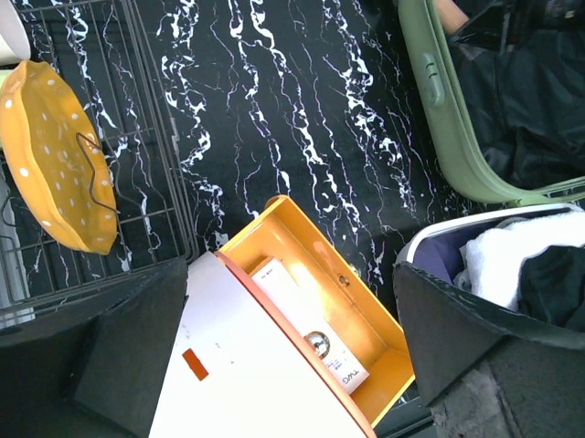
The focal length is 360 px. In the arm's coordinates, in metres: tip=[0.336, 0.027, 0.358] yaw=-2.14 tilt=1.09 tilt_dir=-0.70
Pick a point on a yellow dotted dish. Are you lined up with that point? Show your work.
Yellow dotted dish: pixel (43, 119)
Spot straight below the gripper: (250, 280)
Offset right in the image ≈ -0.193 m
Offset up in the image ≈ 0.153 m
Image right, in the arm's axes = (cos(yaw), sin(yaw)) = (cos(-2.14), sin(-2.14)) = (-0.539, -0.842)
Image up, in the arm's axes = (-sin(yaw), cos(yaw)) = (0.842, -0.539)
Move = offset right × image right + offset up × image up = -0.193 × (-0.539, -0.842) + 0.153 × (0.842, -0.539) = (0.233, 0.080) m
Goal = tip + move = (0.336, 0.027) + (0.233, 0.080) = (0.569, 0.107) m
Length of the move = √(0.233² + 0.080²) = 0.246 m
Lined up (within 0.02 m)? 0.246 ≥ 0.02, so no
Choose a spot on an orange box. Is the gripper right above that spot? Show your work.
Orange box: pixel (283, 234)
Spot straight below the gripper: (250, 280)
Offset right in the image ≈ 0.052 m
Offset up in the image ≈ 0.057 m
Image right, in the arm's axes = (cos(yaw), sin(yaw)) = (cos(-2.14), sin(-2.14)) = (-0.539, -0.842)
Image up, in the arm's axes = (-sin(yaw), cos(yaw)) = (0.842, -0.539)
Move = offset right × image right + offset up × image up = 0.052 × (-0.539, -0.842) + 0.057 × (0.842, -0.539) = (0.020, -0.075) m
Goal = tip + move = (0.336, 0.027) + (0.020, -0.075) = (0.356, -0.048) m
Length of the move = √(0.020² + (-0.075)²) = 0.078 m
Lined up (within 0.02 m)? 0.078 ≥ 0.02, so no
